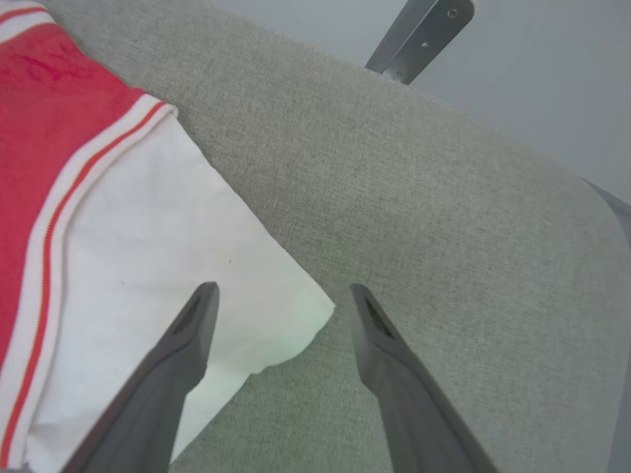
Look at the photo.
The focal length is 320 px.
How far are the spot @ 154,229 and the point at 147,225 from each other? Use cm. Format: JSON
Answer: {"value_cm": 0.4}
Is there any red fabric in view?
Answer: Yes, at the left.
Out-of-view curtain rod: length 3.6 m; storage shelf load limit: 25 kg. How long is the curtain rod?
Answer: The curtain rod is 3.6 m long.
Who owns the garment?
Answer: I can't tell from the photo who owns it.
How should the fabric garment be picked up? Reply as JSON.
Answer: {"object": "garment", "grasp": "pinch a loose edge or fold", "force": "gentle", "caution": "avoid gripping the surface underneath"}
